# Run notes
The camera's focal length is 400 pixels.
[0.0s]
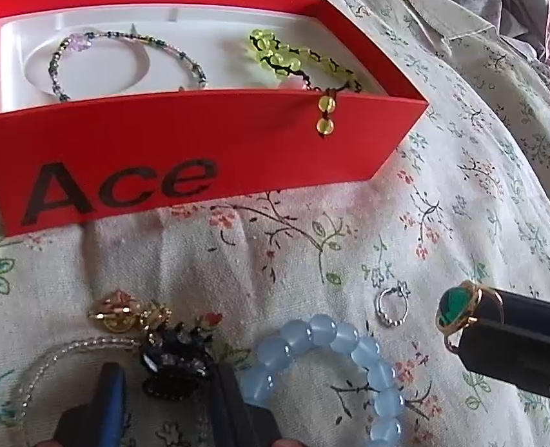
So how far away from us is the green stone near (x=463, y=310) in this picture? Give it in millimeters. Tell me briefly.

It's roughly 126 mm from the lens.

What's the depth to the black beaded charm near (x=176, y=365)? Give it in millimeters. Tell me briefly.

Roughly 110 mm.

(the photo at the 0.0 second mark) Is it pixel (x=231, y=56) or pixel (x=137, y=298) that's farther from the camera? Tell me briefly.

That's pixel (x=231, y=56).

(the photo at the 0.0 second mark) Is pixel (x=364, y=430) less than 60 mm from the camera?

no

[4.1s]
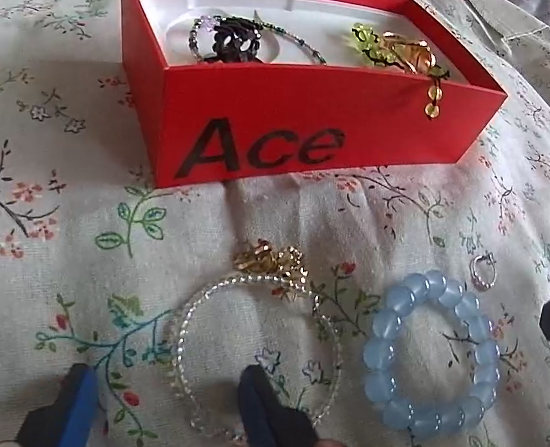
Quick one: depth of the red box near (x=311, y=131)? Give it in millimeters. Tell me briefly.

I'd say 153 mm.

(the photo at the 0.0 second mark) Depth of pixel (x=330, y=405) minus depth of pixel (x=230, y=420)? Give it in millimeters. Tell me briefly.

41 mm farther.

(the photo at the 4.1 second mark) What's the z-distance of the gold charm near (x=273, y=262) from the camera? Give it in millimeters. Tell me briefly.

It's 147 mm away.

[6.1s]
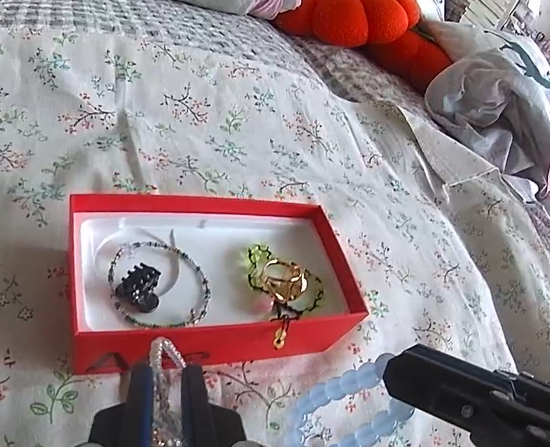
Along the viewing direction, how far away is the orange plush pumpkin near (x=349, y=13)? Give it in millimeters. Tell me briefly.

Looks like 744 mm.

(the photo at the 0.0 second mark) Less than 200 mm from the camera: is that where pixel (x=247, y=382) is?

yes

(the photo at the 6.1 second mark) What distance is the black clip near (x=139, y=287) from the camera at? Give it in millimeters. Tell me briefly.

Somewhere near 196 mm.

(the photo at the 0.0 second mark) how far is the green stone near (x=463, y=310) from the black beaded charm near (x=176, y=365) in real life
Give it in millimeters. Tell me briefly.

~98 mm

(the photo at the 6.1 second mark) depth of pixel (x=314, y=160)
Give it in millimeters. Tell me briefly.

Depth: 480 mm.

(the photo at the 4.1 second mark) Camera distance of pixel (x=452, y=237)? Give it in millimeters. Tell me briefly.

178 mm.

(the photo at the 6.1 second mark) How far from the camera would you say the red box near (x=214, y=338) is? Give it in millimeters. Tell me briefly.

Looks like 199 mm.

